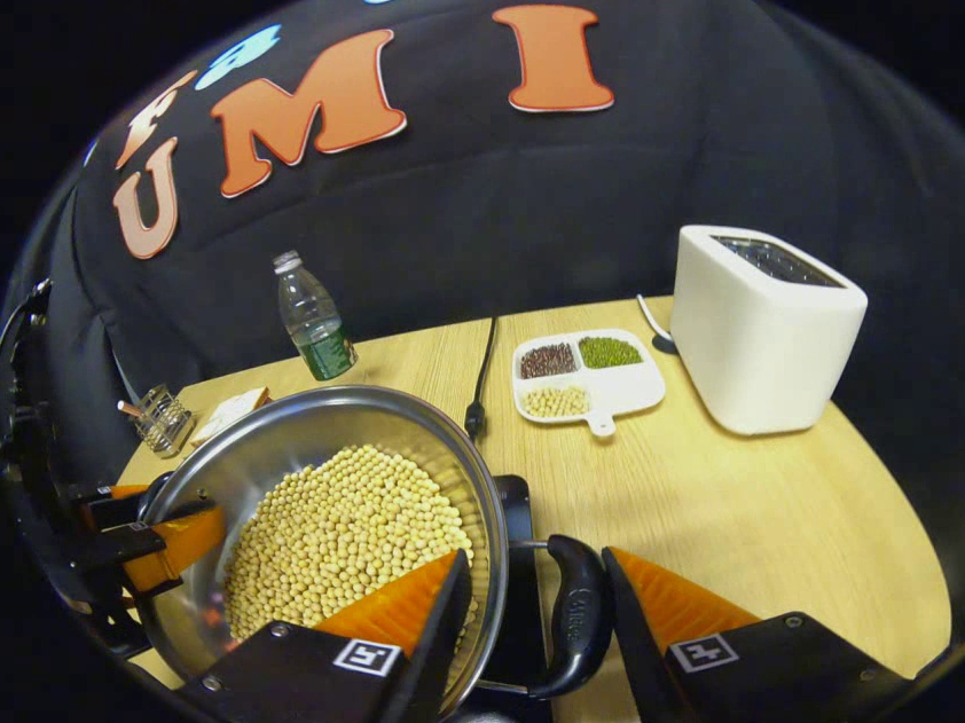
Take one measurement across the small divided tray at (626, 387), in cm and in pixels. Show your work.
Real size ~ 15.8 cm
Opposite edges: (512, 383), (664, 383)
Size in the image = 664 - 512 = 152 px
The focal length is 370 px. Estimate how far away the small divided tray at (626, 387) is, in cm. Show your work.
Depth = focal length * real size / size in the image = 370 * 15.8 / 152 = 38.5 cm
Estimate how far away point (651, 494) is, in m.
0.265
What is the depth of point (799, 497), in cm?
22.9
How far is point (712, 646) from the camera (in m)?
0.065
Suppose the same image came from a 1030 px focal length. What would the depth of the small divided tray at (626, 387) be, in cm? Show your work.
Depth = focal length * real size / size in the image = 1030 * 15.8 / 152 = 107.1 cm
